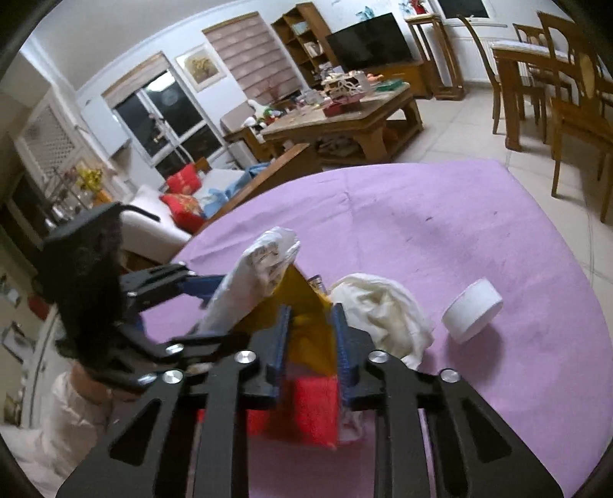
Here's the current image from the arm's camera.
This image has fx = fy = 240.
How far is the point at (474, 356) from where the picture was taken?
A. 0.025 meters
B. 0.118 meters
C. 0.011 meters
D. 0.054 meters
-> B
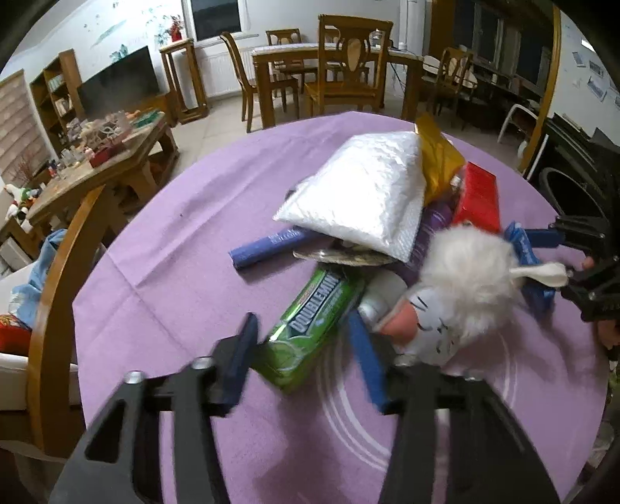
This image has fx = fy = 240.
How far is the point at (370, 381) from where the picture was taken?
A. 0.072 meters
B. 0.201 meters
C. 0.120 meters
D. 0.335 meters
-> A
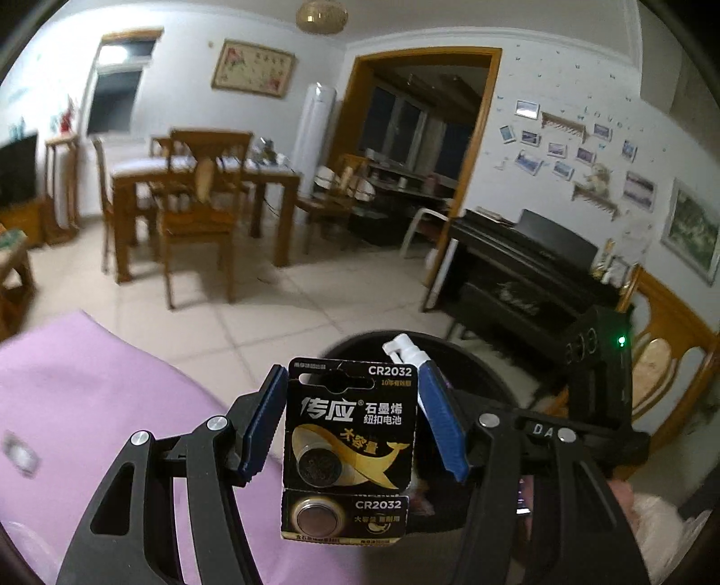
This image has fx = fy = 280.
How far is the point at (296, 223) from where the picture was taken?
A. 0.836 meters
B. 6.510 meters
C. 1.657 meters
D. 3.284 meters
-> D
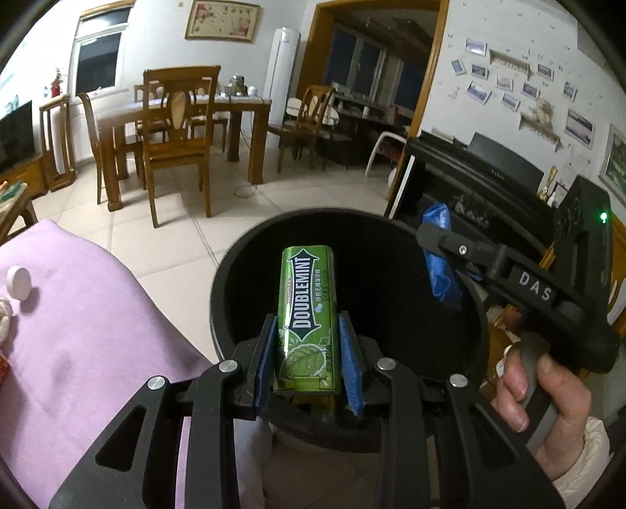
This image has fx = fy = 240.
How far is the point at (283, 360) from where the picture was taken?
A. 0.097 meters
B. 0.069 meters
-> A
